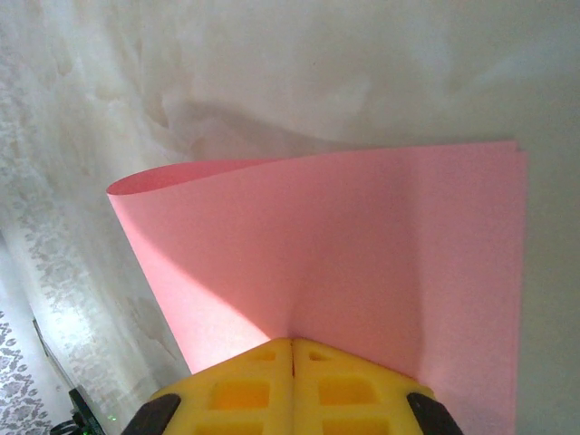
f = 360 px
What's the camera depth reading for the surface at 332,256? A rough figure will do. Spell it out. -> three inches
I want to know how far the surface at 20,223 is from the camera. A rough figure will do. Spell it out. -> fifteen inches
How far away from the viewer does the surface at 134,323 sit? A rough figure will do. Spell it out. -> eight inches
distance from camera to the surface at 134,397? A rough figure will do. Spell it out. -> ten inches
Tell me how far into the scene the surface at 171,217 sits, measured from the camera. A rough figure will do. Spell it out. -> four inches
